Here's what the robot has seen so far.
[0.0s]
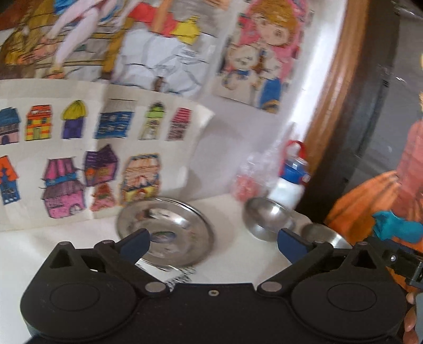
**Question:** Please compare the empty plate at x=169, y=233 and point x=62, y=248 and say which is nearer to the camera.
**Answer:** Point x=62, y=248.

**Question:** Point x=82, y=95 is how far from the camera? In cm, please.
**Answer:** 20 cm.

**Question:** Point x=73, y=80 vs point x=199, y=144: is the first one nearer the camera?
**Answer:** Yes.

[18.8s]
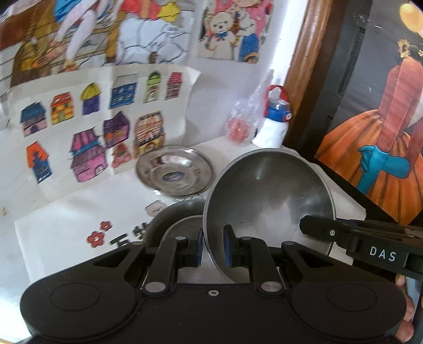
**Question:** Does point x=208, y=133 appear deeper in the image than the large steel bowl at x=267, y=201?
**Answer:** Yes.

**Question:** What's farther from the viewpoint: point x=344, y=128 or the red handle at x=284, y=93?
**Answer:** Point x=344, y=128.

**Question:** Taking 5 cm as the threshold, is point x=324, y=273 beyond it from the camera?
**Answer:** Yes.

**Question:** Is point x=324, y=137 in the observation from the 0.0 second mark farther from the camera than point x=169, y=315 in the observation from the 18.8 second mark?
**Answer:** Yes.

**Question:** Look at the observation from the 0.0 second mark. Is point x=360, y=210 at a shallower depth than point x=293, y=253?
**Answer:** No.

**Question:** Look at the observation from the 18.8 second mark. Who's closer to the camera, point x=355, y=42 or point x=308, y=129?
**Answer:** Point x=355, y=42.

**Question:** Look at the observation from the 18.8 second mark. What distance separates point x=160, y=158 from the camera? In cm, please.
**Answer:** 44 cm.

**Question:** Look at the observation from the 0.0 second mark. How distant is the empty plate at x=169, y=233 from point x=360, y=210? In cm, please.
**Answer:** 71 cm.

